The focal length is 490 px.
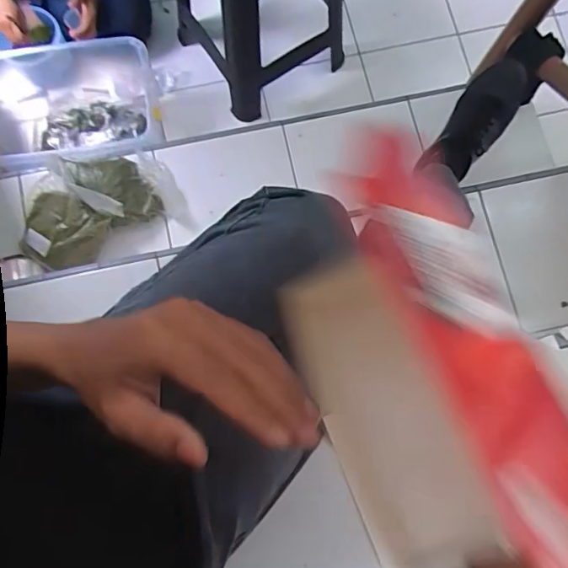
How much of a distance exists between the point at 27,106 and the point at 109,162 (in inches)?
18.68

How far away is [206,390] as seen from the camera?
234mm

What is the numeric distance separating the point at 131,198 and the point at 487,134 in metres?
0.699

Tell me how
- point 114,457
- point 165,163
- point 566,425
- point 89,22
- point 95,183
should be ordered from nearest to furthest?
1. point 566,425
2. point 114,457
3. point 95,183
4. point 165,163
5. point 89,22

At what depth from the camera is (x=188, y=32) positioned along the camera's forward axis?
1.282m

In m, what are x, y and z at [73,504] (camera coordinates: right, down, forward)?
(-0.174, 0.182, 0.407)

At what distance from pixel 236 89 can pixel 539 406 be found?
4.050 ft

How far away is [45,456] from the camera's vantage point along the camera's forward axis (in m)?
0.414

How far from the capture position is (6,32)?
1.122 m

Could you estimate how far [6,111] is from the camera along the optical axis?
4.128 ft

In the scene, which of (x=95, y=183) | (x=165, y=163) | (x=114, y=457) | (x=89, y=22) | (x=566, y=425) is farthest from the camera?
(x=89, y=22)

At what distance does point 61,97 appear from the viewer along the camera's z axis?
4.084 ft

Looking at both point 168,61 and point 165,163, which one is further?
point 168,61

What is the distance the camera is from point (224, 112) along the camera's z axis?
4.365ft

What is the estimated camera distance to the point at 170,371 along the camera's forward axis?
0.791ft

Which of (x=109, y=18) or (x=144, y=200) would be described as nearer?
(x=144, y=200)

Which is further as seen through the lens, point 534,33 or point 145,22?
point 145,22

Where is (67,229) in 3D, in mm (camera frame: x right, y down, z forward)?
(-413, -104, 940)

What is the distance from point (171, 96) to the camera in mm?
1357

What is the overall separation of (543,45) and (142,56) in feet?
2.793

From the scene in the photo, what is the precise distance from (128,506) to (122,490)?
0.014m

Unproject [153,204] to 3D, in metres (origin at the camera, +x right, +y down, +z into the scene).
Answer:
(-0.271, -0.166, 1.025)

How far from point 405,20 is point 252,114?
0.528 m
